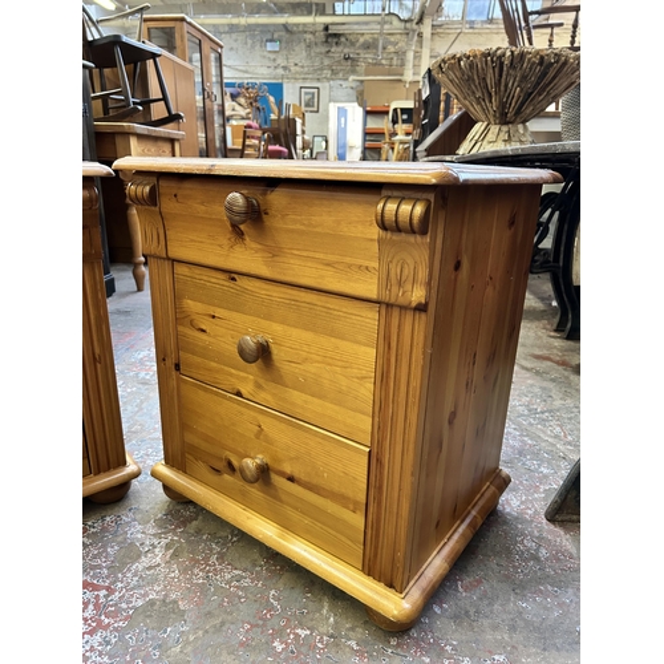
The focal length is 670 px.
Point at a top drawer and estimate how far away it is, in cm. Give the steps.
Position in the image: (276, 231)
Opposite edges: (162, 210), (377, 247)
Span in the image = √((377 − 162)² + (247 − 210)²) = 218 px
Real span ≈ 30.4 cm
Distance from the camera = focal length × real span / span in the image = 670 × 30.4 / 218 = 93.4 cm
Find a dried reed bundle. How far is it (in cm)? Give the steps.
Position in the image: (507, 81)
Opposite edges: (441, 84), (579, 77)
Span in the image = √((579 − 441)² + (84 − 77)²) = 138 px
Real span ≈ 36.5 cm
Distance from the camera = focal length × real span / span in the image = 670 × 36.5 / 138 = 177.2 cm
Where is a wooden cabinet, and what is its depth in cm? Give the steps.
Position in the image: (337, 353)
Opposite edges: (290, 162), (405, 624)
Span in the image = √((405 − 290)² + (624 − 162)²) = 476 px
Real span ≈ 70.5 cm
Distance from the camera = focal length × real span / span in the image = 670 × 70.5 / 476 = 99.2 cm
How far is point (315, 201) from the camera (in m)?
0.892
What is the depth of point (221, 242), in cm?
102.5
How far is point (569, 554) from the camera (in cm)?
118.9
